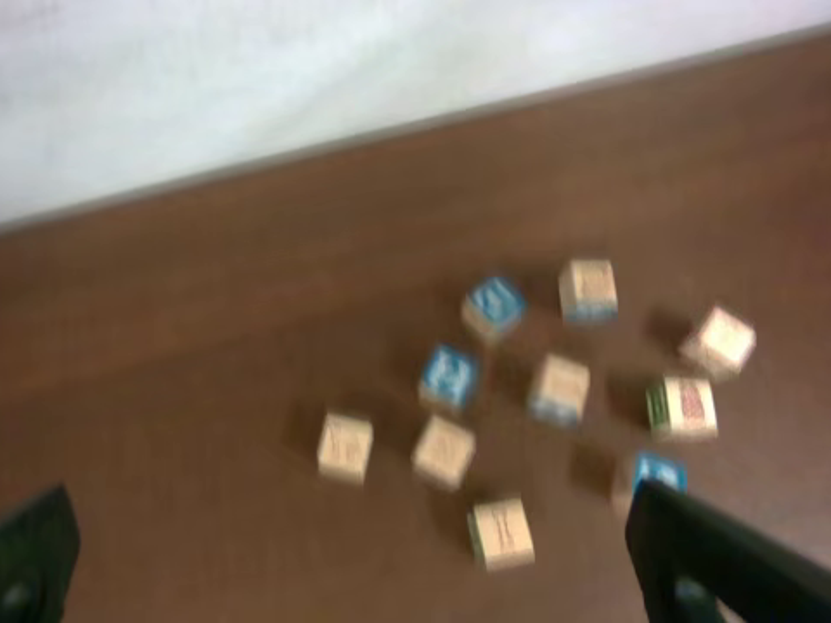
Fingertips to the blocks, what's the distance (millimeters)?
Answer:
Around 314 millimetres
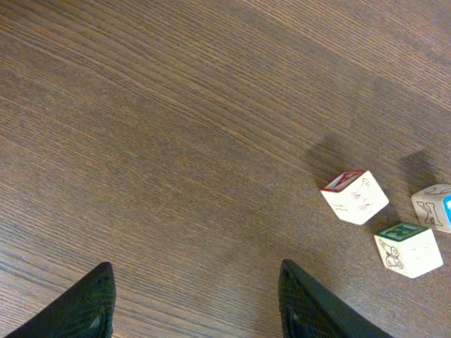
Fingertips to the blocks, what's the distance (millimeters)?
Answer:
Around 178 millimetres
